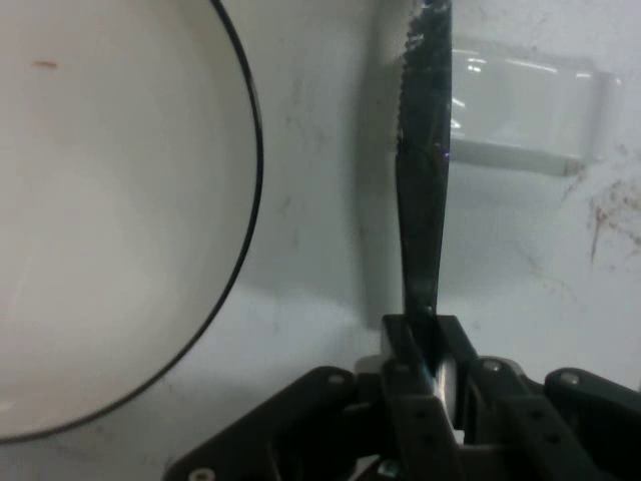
depth from camera for the point at (174,419)
(a) 22.2 cm
(b) 96.5 cm
(c) 46.2 cm

a

Find the distance between the point at (121,272) and the camera.
(a) 49.4 cm
(b) 21.4 cm
(c) 75.1 cm
(d) 32.5 cm

b

Estimate the distance between the camera and the point at (70,39).
(a) 65.5 cm
(b) 20.6 cm
(c) 36.7 cm
(d) 116.9 cm

b

depth from camera for the point at (417,367)
(a) 7.9 cm
(b) 14.0 cm

b

Tell me if the point at (509,279) is beyond 40 cm from the camera.
(a) No
(b) Yes

a

Could you estimate how far the point at (172,60) is from the camera?
(a) 20.7 cm
(b) 14.4 cm

a

camera to the point at (90,67) distance pls
(a) 20.7 cm
(b) 44.7 cm

a

